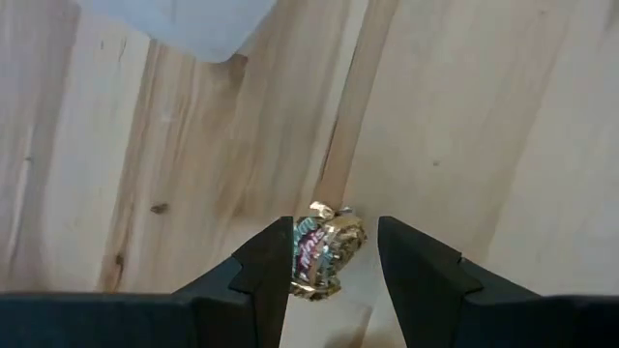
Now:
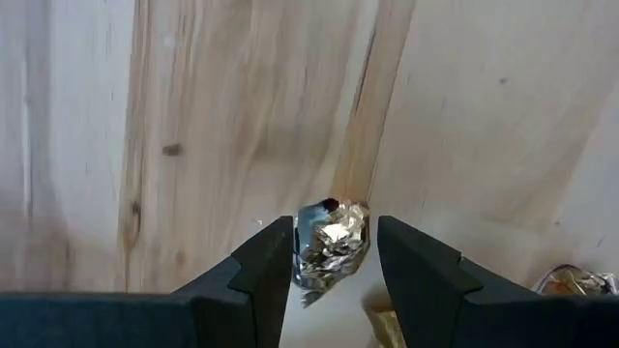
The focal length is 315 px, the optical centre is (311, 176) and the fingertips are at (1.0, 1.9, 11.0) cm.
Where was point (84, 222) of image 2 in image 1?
[66, 272]
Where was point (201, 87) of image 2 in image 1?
[191, 157]
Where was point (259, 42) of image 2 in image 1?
[242, 126]
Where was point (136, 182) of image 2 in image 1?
[123, 235]
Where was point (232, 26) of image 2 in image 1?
[221, 111]
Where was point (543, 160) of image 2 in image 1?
[469, 225]
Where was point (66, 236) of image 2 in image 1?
[45, 285]
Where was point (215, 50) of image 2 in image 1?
[205, 128]
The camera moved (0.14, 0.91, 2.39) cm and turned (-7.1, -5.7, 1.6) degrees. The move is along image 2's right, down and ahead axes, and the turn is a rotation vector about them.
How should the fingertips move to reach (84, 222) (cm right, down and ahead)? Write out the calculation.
In image 1: (66, 272)
Lens distortion: small
Corrected for the turn = (66, 272) rotated by (7.1, 5.7, -1.6) degrees = (121, 232)
Parallax in x = 121 - 84 = 37 px
Pixels from centre = 121 - 311 = -190 px
Depth = (focal length × move right - pixels from centre × move ahead) / parallax = (315 × 0.14 - (-190) × 2.39) / 37 = (44.1 - (-454.1)) / 37 = 498.2 / 37 = 13.5 cm
Right of the camera ≈ -9.9 cm
Down from the camera ≈ 2.0 cm
Offset = (right, down, depth) - fingertips = (-9.9, 2.0, 13.5) - (1.0, 1.9, 11.0) = (-10.9, 0.1, 2.5) cm
Between the fingers? no
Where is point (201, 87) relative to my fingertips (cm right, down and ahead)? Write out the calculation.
In image 1: (191, 157)
Lens distortion: small
Corrected for the turn = (191, 157) rotated by (7.1, 5.7, -1.6) degrees = (223, 121)
Parallax in y = 121 - 87 = 34 px
Pixels from centre = 121 - 176 = -55 px
Depth = (focal length × move down - pixels from centre × move ahead) / parallax = (315 × 0.91 - (-55) × 2.39) / 34 = (286.65 - (-131.45)) / 34 = 418.1 / 34 = 12.3 cm
Right of the camera = (x - centre x) × depth / focal length = (201 - 311) × 12.3 / 315 = -4.3 cm
Down from the camera = (y - centre y) × depth / focal length = (87 - 176) × 12.3 / 315 = -3.5 cm
Offset = (right, down, depth) - fingertips = (-4.3, -3.5, 12.3) - (1.0, 1.9, 11.0) = (-5.3, -5.4, 1.3) cm
Between the fingers? no
